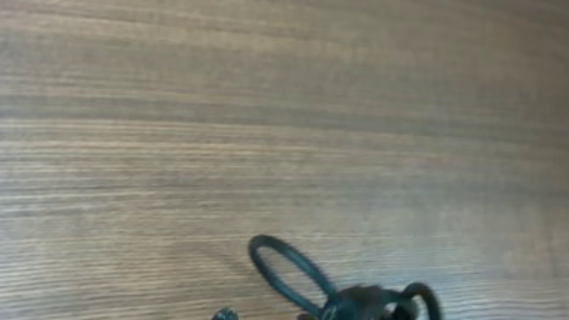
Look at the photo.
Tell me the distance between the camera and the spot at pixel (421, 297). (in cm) about 29.1 cm
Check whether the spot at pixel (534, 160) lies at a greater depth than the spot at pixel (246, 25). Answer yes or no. yes
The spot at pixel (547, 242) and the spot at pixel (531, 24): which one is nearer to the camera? the spot at pixel (547, 242)
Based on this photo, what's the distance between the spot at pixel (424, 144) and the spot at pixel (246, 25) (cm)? about 14.5 cm
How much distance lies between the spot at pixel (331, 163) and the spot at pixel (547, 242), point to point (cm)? about 17.2 cm
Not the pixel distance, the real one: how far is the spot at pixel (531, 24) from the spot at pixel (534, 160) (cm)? about 13.2 cm
